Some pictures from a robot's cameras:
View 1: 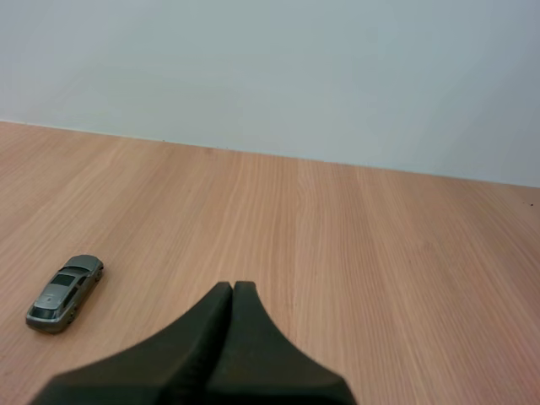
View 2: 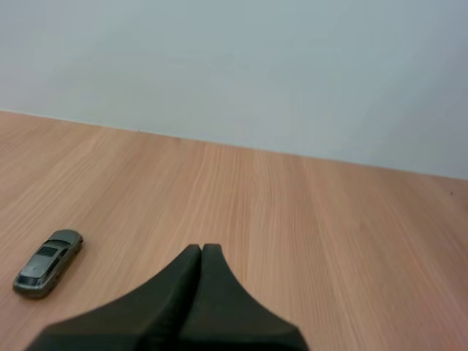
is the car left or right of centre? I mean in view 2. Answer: left
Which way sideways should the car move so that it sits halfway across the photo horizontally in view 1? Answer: right
